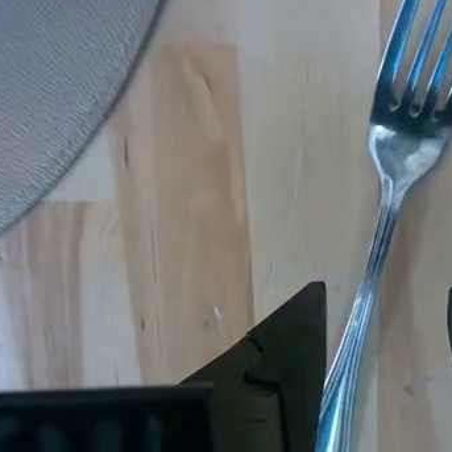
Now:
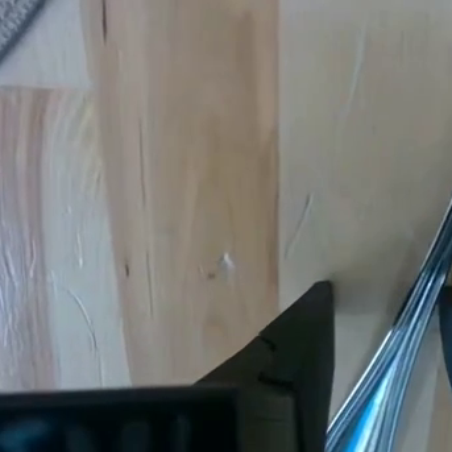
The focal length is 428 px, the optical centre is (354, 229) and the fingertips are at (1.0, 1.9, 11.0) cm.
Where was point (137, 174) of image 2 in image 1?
[149, 256]
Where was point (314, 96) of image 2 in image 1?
[271, 196]
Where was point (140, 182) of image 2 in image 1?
[151, 261]
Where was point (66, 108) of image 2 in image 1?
[98, 214]
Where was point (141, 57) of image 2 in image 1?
[151, 177]
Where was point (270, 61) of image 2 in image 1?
[240, 174]
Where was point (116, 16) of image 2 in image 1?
[134, 153]
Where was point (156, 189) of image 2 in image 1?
[163, 265]
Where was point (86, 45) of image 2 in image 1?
[114, 172]
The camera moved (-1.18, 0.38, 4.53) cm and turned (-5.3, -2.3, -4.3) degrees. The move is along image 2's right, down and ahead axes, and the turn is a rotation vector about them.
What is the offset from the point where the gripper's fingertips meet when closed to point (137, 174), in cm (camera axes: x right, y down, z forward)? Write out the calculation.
Same point in image 1: (149, 256)
Lens distortion: small
Without the rotation = (149, 256) rotated by (5.3, 2.3, 4.3) degrees = (170, 202)
Shift in x = 170 − 137 = 33 px
Pixels from centre = 170 − 354 = -184 px
Depth = (focal length × move right − pixels from centre × move ahead) ÷ shift = (428 × (-1.18) − (-184) × 4.53) ÷ 33 = (-505.04 − (-833.52)) ÷ 33 = 328.48 ÷ 33 = 10.0 cm
Right of the camera = (x − centre x) × depth ÷ focal length = (137 − 354) × 10.0 ÷ 428 = -5.1 cm
Down from the camera = (y − centre y) × depth ÷ focal length = (174 − 229) × 10.0 ÷ 428 = -1.3 cm
From the fingertips = (right, down, depth) − fingertips = (-5.1, -1.3, 10.0) − (1.0, 1.9, 11.0) = (-6.1, -3.2, -1.0) cm
Would closing now pinch that exact spot? no
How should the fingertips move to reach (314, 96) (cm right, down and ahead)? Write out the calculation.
Same point in image 1: (271, 196)
Lens distortion: small
Without the rotation = (271, 196) rotated by (5.3, 2.3, 4.3) degrees = (292, 151)
Shift in y = 151 − 96 = 55 px
Pixels from centre = 151 − 229 = -78 px
Depth = (focal length × move down − pixels from centre × move ahead) ÷ shift = (428 × 0.38 − (-78) × 4.53) ÷ 55 = (162.64 − (-353.34)) ÷ 55 = 515.98 ÷ 55 = 9.4 cm
Right of the camera = (x − centre x) × depth ÷ focal length = (314 − 354) × 9.4 ÷ 428 = -0.9 cm
Down from the camera = (y − centre y) × depth ÷ focal length = (96 − 229) × 9.4 ÷ 428 = -2.9 cm
From the fingertips = (right, down, depth) − fingertips = (-0.9, -2.9, 9.4) − (1.0, 1.9, 11.0) = (-1.9, -4.8, -1.6) cm
Would closing now pinch that exact spot? no
